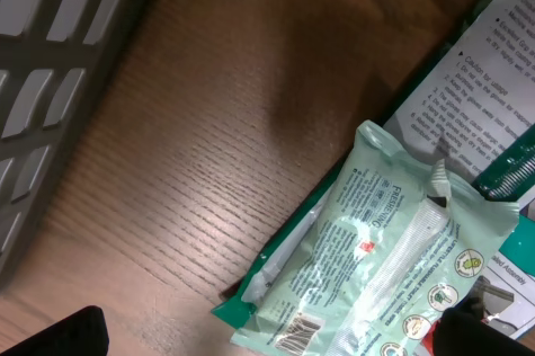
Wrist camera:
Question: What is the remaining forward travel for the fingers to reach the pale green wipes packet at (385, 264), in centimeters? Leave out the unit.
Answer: 6.5

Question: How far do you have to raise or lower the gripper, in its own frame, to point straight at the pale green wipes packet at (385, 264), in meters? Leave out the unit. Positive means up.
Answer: -0.027

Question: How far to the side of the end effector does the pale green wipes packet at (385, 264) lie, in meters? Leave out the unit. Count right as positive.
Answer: 0.054

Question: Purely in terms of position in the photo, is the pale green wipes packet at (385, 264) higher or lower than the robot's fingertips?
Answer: higher

